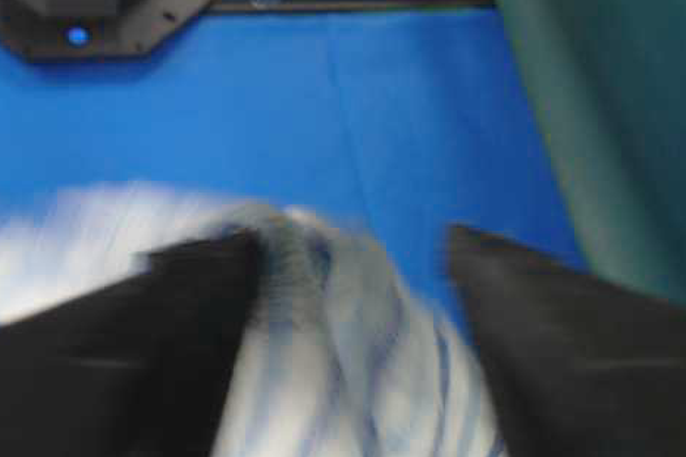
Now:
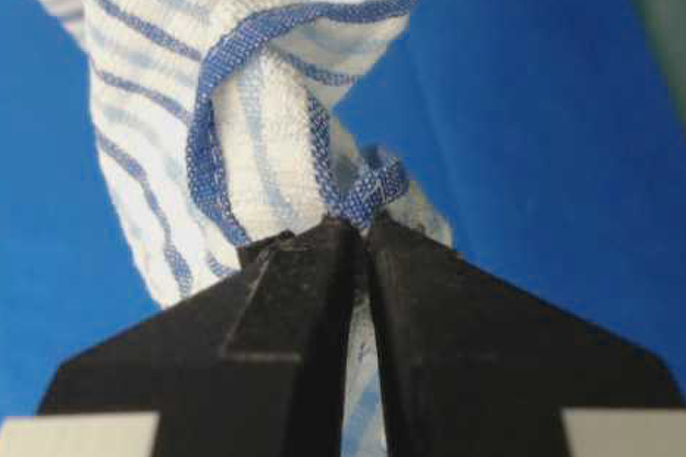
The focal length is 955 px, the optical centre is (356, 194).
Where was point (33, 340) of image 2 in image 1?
out of view
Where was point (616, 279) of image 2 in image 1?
out of view
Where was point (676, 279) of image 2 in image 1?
out of view
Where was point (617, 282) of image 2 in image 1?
out of view
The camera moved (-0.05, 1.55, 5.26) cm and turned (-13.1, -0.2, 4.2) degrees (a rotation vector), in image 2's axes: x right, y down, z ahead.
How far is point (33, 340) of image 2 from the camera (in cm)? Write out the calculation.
In image 1: out of view, so can't triangulate
Estimated depth ~ 49.8 cm
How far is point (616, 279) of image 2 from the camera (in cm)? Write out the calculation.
In image 1: out of view, so can't triangulate
Estimated depth ~ 54.1 cm
